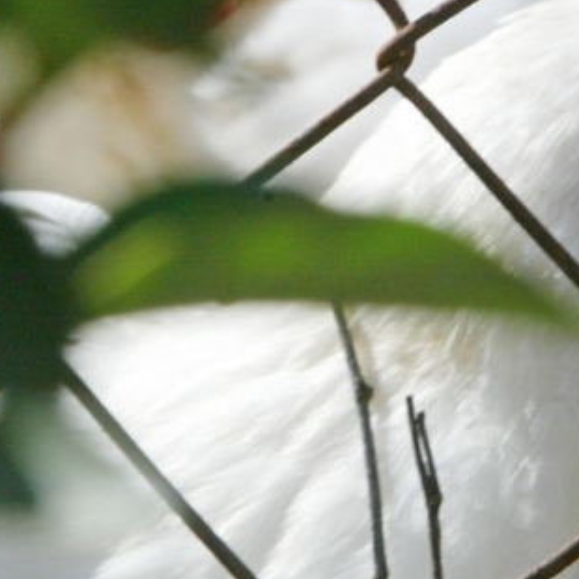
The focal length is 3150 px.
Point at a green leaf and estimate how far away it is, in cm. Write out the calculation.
Location: (282, 256)
Opposite edges: (92, 245), (555, 309)
Apparent size = √((555 - 92)² + (309 - 245)²) = 467 px
True size ≈ 6.0 cm
Distance from the camera = focal length · true size / apparent size = 3150 · 6.0 / 467 = 40.5 cm
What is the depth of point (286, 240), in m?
0.40
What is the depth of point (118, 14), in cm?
39.4
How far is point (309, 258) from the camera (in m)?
0.40
